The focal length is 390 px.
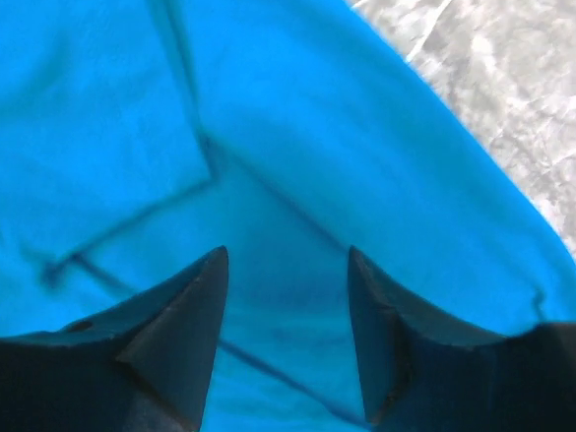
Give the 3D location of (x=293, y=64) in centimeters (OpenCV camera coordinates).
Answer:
(0.2, -6.1, 15.4)

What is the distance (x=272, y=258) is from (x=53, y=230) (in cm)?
8.7

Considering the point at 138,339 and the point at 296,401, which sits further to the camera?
the point at 296,401

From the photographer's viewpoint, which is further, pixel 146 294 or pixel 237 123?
pixel 237 123

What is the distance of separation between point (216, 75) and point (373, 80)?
66 mm

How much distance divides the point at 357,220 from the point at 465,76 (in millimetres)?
86

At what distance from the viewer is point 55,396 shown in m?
0.05

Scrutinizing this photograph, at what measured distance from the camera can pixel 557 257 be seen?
0.21 meters

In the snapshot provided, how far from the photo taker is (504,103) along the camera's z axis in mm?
189

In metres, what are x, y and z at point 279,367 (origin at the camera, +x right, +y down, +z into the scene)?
(-0.004, 0.076, 0.194)

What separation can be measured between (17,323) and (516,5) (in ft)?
0.85

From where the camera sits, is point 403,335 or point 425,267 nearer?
point 403,335

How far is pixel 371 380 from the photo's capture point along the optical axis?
9.8 centimetres

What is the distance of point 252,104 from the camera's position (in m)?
0.15

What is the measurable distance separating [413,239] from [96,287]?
144mm

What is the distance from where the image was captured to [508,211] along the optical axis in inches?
7.73

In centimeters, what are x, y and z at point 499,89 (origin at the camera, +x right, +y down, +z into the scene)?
(10.5, -6.3, 18.6)

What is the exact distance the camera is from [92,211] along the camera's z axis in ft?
0.49

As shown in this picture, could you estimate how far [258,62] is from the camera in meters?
0.15

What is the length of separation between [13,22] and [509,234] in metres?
0.23

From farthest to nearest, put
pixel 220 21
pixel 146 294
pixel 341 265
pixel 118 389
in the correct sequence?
pixel 341 265 → pixel 220 21 → pixel 146 294 → pixel 118 389

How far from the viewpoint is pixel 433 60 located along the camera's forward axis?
174mm

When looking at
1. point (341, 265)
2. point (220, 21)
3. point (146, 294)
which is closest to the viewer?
point (146, 294)
